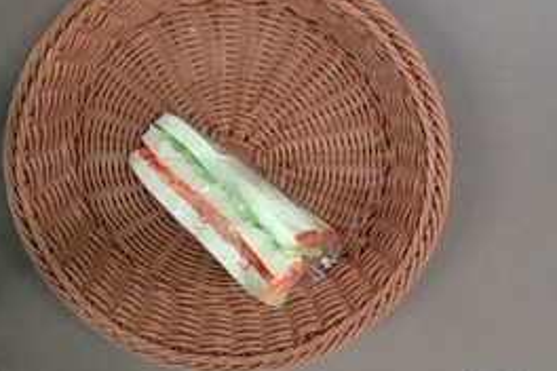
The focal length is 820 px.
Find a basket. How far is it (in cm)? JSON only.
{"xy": [243, 41], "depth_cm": 55.6}
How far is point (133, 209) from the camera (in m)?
0.588
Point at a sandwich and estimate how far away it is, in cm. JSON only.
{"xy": [266, 241], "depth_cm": 48.8}
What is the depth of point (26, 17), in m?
0.567
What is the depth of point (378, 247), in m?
0.576
